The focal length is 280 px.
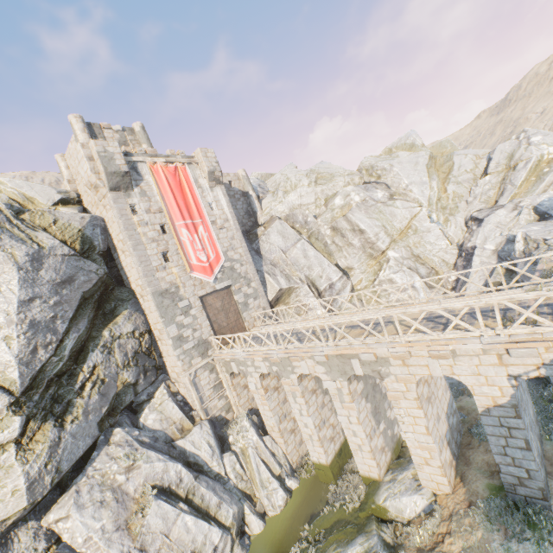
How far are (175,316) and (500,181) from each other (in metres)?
28.6

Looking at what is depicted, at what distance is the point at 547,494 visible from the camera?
9117 millimetres

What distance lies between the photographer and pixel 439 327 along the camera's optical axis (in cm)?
1052

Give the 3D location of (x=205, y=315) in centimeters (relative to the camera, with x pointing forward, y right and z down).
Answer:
(1914, -493, 272)

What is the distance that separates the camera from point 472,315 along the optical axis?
10492 millimetres

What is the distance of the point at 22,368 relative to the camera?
11.6m

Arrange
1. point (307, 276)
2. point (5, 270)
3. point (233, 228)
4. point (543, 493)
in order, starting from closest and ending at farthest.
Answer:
1. point (543, 493)
2. point (5, 270)
3. point (233, 228)
4. point (307, 276)

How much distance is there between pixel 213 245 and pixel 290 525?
1737cm

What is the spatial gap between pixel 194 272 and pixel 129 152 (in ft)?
28.6

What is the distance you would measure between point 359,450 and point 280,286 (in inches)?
556

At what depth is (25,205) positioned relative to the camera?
653 inches

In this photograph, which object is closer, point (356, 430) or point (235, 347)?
point (356, 430)

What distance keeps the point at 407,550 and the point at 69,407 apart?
15.3m

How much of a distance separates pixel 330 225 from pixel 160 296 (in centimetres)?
1881

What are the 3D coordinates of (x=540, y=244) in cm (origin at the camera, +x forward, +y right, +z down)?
(1596, 1524, -182)

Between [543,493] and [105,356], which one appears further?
[105,356]

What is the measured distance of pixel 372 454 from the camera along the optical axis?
42.8ft

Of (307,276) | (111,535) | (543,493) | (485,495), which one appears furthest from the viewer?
(307,276)

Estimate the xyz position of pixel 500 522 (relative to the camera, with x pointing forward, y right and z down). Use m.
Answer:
(9.09, 7.37, 8.08)

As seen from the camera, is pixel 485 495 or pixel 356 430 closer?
pixel 485 495

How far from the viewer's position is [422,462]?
451 inches

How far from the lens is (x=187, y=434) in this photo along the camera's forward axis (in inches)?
629

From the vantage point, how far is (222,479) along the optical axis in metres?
15.4
